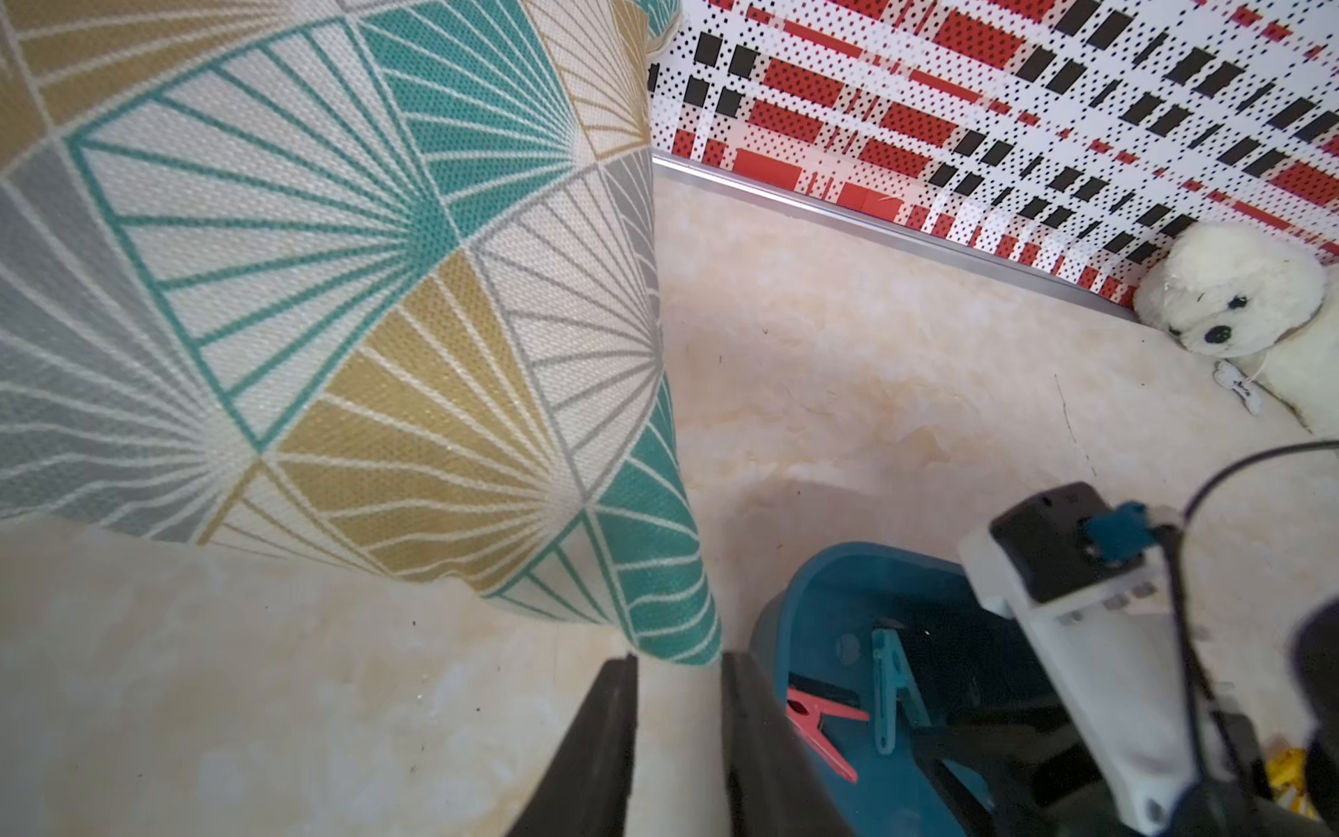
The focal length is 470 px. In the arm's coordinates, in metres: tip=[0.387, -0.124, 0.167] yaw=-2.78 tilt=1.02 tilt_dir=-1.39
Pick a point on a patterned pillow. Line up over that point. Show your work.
Patterned pillow: at (332, 291)
Spot straight below the gripper: (584, 694)
Error right in the image ≈ -0.087 m
Error up in the image ≈ 0.080 m
Image right, in the arm's axes = (cos(yaw), sin(yaw)) = (cos(-2.78), sin(-2.78)) = (-0.935, -0.354)
Image up, in the arm's axes = (-sin(yaw), cos(yaw)) = (0.354, -0.935)
Move = error right × image right + error up × image up = -0.087 × (-0.935, -0.354) + 0.080 × (0.354, -0.935) = (0.110, -0.044) m
Target = tip + move = (0.387, -0.124) + (0.110, -0.044) = (0.497, -0.168) m
Distance to move = √(0.110² + (-0.044)²) = 0.118 m
Lined up before moving (within 0.02 m)? 0.118 ≥ 0.02, so no
